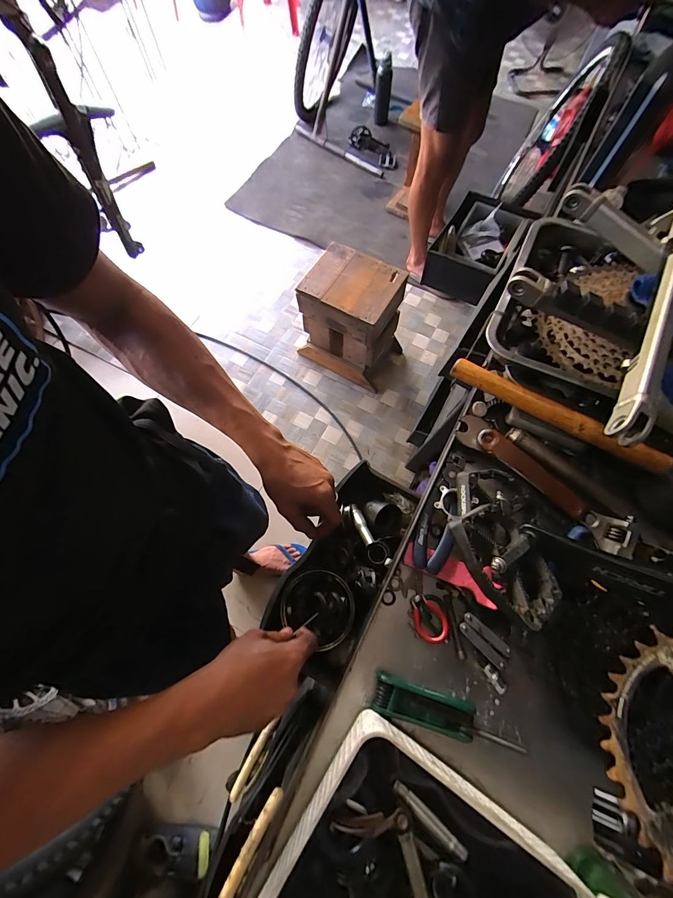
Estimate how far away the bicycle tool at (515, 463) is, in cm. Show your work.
Edge pixels: (461, 424), (587, 510)
Actual span parallel to the image plane ≈ 19.9 cm
Span in the image = √((587 - 461)² + (510 - 424)²) = 153 px
Focal length ≈ 350 px
Depth = focal length × actual span / span in the image = 350 × 19.9 / 153 = 45.5 cm
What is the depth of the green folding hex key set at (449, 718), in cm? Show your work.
Edge pixels: (372, 697), (526, 751)
Actual span parallel to the image plane ≈ 17.4 cm
Span in the image = √((526 - 372)² + (751 - 697)²) = 163 px
Depth = focal length × actual span / span in the image = 350 × 17.4 / 163 = 37.4 cm
